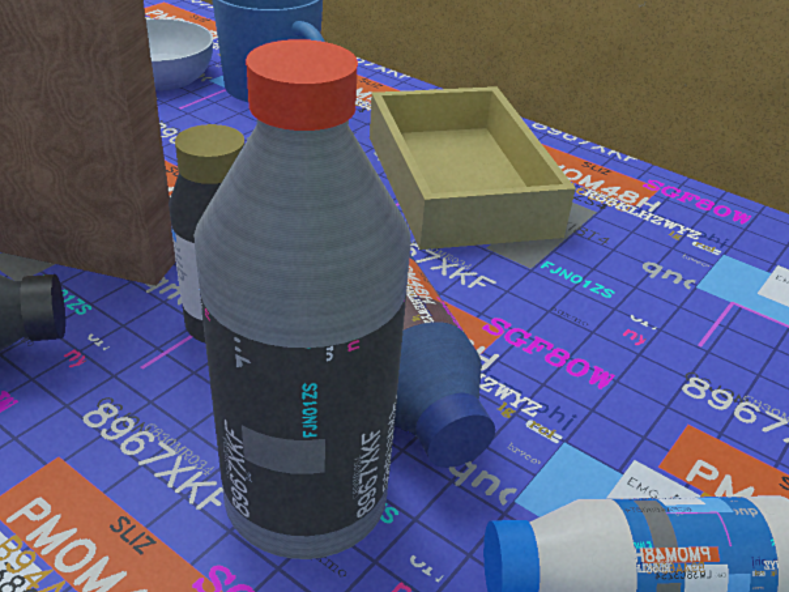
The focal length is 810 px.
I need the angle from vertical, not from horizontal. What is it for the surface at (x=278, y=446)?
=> ~0 degrees
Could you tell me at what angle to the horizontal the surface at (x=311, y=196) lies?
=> ~60 degrees
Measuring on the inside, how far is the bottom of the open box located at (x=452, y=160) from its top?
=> ~2.8 centimeters
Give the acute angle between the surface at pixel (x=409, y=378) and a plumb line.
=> ~41 degrees
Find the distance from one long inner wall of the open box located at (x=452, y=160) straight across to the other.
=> ~8.0 centimeters
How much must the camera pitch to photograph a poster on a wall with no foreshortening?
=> ~37 degrees
